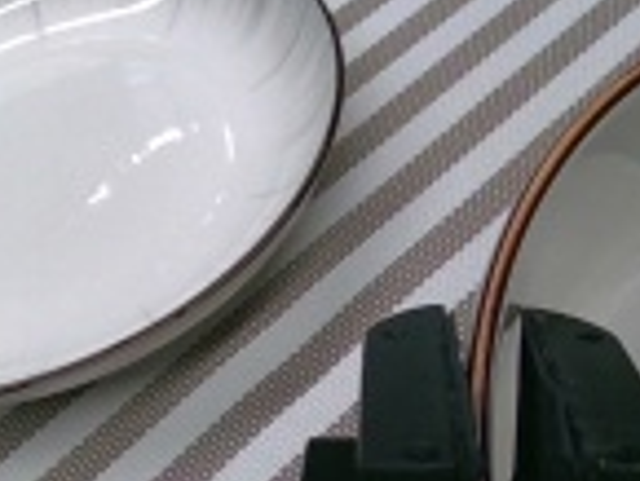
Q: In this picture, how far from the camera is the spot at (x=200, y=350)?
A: 25.5 cm.
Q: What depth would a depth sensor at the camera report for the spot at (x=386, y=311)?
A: 25.3 cm.
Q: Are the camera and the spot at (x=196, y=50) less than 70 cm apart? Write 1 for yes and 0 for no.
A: 1
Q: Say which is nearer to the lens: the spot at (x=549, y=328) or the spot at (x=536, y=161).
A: The spot at (x=549, y=328).
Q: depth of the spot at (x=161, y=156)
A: 29.6 cm.
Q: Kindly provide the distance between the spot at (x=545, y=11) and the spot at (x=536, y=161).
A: 6.6 cm.
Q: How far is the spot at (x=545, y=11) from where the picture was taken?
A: 31.6 cm.
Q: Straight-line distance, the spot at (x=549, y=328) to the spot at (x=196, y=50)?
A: 24.8 cm.
